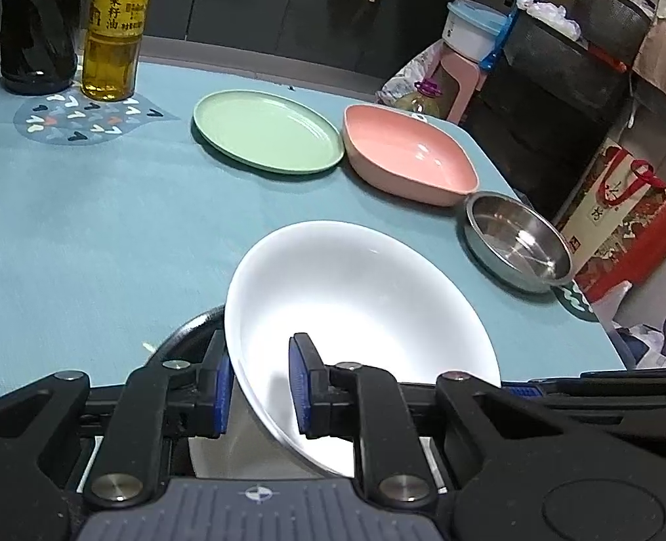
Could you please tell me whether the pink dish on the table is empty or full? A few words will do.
It is empty.
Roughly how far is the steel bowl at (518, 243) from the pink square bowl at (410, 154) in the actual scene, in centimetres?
14.8 cm
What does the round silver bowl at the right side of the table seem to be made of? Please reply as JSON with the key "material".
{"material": "metal"}
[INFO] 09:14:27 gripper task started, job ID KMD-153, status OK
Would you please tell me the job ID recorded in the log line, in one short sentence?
The job ID is KMD-153.
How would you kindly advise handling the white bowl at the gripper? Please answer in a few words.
Grip the rim gently but securely.
